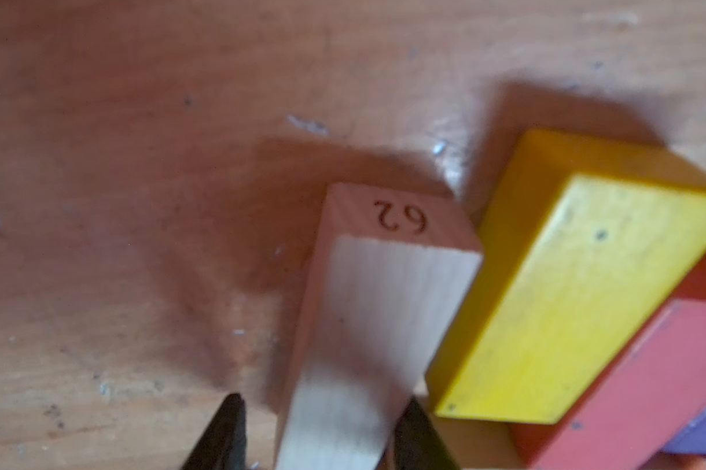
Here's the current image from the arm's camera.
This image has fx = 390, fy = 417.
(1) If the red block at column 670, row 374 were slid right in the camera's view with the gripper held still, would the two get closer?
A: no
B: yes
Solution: A
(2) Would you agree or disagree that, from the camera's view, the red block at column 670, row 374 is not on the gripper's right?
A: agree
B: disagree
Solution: B
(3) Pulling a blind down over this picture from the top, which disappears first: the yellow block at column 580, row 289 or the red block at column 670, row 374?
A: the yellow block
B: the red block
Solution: A
